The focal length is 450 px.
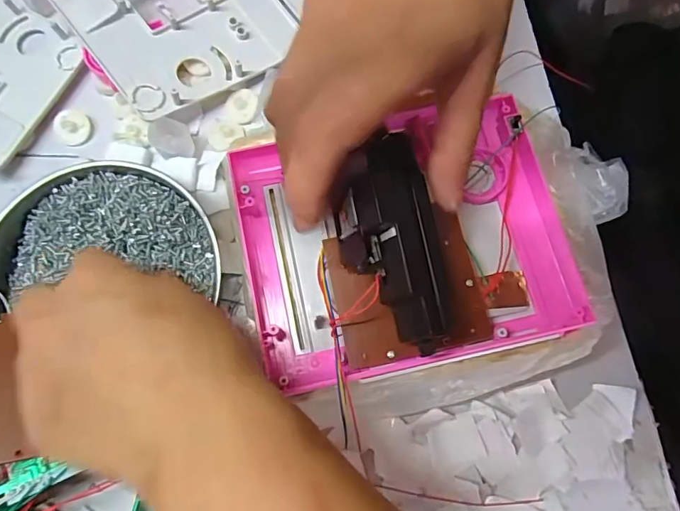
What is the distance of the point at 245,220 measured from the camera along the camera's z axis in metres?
0.246

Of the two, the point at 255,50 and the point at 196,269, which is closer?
the point at 196,269

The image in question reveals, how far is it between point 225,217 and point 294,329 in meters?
0.087

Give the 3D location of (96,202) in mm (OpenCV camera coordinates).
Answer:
(-144, -31, 265)

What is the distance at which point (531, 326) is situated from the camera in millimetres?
231

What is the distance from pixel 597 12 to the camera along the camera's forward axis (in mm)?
668

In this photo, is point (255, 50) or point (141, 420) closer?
point (141, 420)

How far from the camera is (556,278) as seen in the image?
0.232m

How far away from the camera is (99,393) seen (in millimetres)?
155

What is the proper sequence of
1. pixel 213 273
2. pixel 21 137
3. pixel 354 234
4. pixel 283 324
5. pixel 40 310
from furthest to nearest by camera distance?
pixel 21 137, pixel 213 273, pixel 283 324, pixel 354 234, pixel 40 310

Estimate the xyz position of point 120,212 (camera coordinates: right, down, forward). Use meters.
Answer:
(-0.127, -0.025, 0.260)

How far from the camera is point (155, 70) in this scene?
0.930 feet

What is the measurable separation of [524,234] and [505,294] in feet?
0.113

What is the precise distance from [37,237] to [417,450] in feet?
0.811

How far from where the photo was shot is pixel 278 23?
0.308 metres

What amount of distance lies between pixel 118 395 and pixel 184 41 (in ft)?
0.773

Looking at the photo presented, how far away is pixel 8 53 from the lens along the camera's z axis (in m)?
0.307

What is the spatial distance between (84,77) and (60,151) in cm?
5.4

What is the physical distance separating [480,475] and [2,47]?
1.337 ft

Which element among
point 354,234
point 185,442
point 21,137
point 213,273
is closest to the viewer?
point 185,442

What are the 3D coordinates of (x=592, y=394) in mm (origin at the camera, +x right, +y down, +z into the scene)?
(139, 76, 246)

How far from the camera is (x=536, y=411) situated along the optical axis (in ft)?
0.808

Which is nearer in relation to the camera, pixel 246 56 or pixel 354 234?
pixel 354 234
